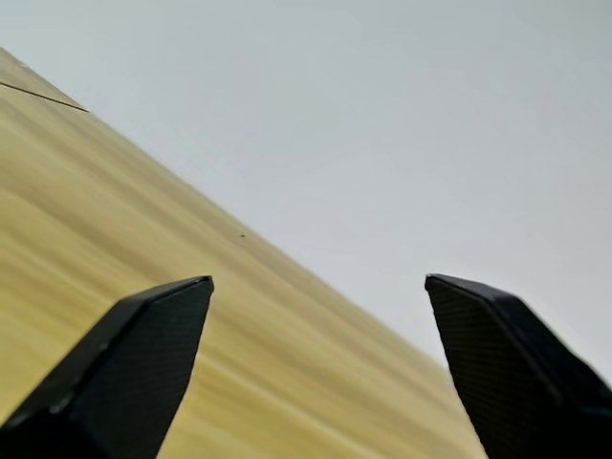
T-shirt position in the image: T-shirt not visible
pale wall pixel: column 402, row 115
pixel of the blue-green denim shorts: no blue-green denim shorts visible
